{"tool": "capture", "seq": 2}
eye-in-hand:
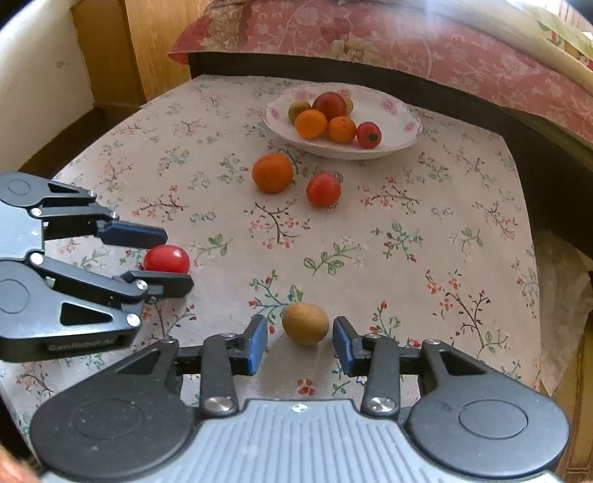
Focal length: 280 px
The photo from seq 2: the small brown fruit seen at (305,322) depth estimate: 136 mm
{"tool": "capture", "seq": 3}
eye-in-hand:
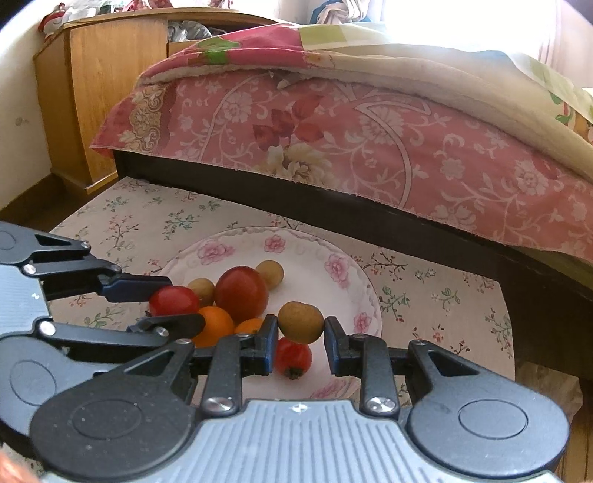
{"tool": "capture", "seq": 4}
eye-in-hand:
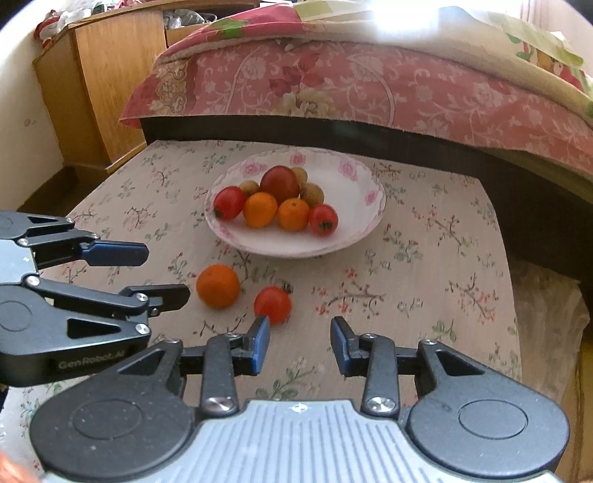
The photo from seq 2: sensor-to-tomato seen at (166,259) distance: 170 mm
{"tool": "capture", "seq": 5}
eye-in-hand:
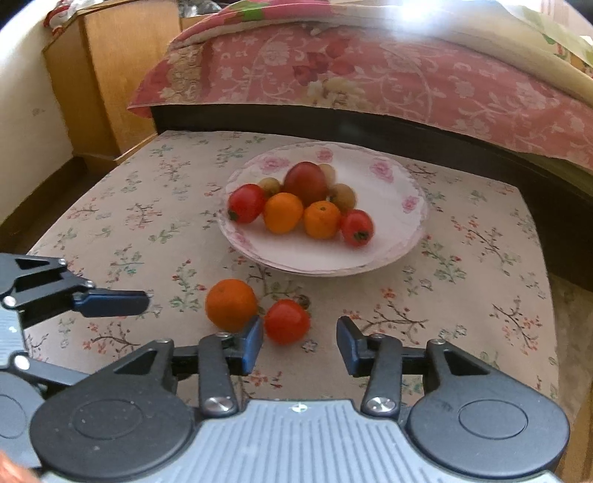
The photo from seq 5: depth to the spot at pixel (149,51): 584 mm
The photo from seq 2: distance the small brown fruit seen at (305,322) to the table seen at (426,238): 137 mm
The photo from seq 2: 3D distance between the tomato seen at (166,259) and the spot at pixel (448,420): 177 mm
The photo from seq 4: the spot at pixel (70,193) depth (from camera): 882 mm
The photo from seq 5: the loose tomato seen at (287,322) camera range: 144 mm
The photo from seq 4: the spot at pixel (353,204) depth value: 285 mm
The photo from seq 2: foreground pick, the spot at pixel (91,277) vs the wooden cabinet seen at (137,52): the spot at pixel (91,277)
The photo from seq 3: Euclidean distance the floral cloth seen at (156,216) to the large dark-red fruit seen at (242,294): 206 mm
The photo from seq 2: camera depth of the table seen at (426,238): 212 mm
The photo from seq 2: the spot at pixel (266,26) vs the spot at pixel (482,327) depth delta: 190 mm
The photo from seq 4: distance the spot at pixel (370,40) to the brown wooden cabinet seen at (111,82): 774 mm
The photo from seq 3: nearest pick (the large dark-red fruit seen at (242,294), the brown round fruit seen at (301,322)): the brown round fruit
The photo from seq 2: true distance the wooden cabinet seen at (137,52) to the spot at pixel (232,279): 865 mm
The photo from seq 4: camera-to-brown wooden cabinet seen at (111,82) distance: 567 mm
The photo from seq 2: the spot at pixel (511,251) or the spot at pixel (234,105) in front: the spot at pixel (511,251)
